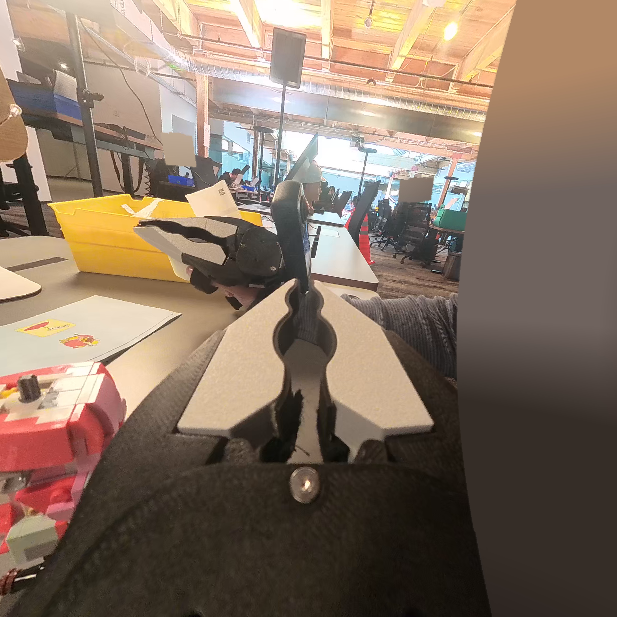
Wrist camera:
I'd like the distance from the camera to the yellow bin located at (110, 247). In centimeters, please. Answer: approximately 39.7 centimeters
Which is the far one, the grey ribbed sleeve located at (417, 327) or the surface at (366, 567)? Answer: the grey ribbed sleeve located at (417, 327)
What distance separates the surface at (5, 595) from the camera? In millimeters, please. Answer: approximately 103 millimeters
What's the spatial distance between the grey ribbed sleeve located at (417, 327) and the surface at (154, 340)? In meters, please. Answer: approximately 0.299 meters
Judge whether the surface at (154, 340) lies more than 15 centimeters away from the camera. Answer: yes
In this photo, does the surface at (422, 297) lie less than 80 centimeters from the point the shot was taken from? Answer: yes
